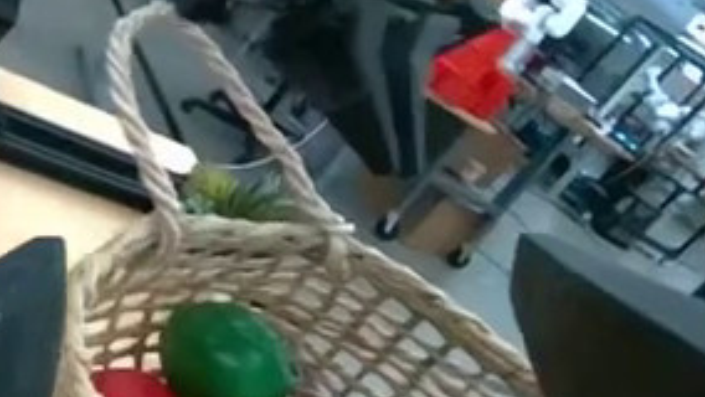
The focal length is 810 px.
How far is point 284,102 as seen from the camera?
3.786 metres

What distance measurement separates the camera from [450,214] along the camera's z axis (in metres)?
3.948

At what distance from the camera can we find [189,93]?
3.592 meters

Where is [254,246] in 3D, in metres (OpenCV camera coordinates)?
(-0.054, 0.026, 0.431)

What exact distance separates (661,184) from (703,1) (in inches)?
44.81

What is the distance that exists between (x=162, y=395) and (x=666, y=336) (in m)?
0.405

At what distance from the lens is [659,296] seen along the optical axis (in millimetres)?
92

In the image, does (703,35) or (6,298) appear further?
(703,35)

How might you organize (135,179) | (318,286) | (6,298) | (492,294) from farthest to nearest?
(492,294), (135,179), (318,286), (6,298)

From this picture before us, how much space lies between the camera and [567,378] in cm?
10.0

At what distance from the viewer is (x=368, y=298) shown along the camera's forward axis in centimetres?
47.5

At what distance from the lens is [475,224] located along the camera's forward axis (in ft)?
13.370

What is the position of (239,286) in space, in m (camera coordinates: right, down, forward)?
(-0.069, 0.052, 0.482)

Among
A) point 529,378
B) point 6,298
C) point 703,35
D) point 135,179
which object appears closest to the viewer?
point 6,298

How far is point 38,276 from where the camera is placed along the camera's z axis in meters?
0.088

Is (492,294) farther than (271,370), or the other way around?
(492,294)

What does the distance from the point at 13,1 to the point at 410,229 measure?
3.322 m

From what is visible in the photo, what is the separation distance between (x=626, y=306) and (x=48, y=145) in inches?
28.59

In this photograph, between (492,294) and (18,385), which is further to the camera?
(492,294)

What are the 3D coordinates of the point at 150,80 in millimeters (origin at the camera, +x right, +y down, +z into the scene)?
(-882, -511, 3386)

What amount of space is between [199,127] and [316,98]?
3.052 meters

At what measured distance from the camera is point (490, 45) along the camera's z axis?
3.297 meters

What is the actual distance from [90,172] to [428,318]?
417mm
